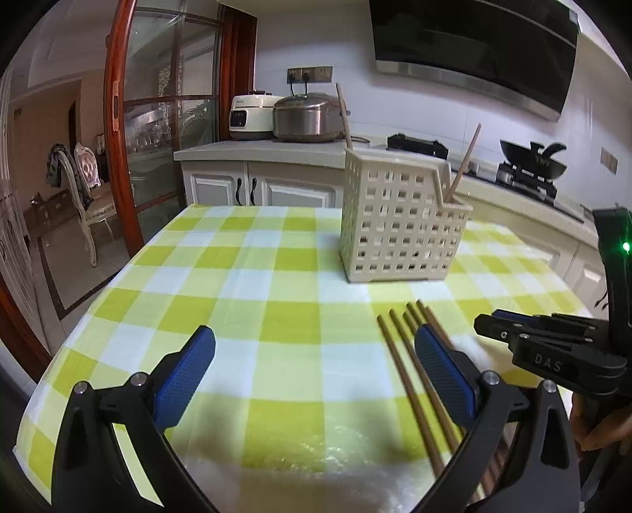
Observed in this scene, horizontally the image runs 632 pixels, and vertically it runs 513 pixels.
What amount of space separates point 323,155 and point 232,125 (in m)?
0.62

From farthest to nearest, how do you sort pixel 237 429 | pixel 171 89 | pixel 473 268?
pixel 171 89, pixel 473 268, pixel 237 429

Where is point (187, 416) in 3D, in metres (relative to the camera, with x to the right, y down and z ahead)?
(-0.097, 0.119, 0.138)

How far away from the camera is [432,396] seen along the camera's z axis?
160 millimetres

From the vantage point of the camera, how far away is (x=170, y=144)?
3.126 feet

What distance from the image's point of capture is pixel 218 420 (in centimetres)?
14.1

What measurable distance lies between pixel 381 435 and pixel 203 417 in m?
0.13

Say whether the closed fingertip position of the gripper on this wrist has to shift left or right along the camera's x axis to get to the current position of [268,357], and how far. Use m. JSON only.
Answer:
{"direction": "left", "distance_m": 0.040}

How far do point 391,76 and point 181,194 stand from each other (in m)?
1.22

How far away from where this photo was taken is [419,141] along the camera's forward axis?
71.5cm

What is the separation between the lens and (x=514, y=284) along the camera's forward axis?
294 millimetres

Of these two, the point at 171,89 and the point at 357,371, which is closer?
the point at 357,371

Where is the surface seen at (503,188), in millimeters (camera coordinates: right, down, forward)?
(499, -190, 485)

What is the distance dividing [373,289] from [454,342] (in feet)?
0.37

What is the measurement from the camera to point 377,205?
23.4 cm

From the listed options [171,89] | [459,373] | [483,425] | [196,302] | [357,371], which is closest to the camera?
[483,425]

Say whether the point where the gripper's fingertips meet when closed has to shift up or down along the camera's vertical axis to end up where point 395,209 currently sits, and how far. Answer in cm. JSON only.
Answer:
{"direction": "up", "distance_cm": 8.7}

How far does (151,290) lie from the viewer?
255mm

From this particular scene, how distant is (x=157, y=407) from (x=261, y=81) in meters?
1.52

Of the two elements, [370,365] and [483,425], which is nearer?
[483,425]

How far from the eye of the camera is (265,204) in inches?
31.79

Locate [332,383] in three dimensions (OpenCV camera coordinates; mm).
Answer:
(14, 99, 177)

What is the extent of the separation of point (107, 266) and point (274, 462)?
2154mm

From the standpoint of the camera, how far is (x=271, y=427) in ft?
0.47

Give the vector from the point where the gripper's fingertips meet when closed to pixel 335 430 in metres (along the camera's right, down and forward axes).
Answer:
(0.014, 0.086, 0.012)

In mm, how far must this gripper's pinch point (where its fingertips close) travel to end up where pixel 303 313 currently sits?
116

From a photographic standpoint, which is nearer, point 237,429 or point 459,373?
point 459,373
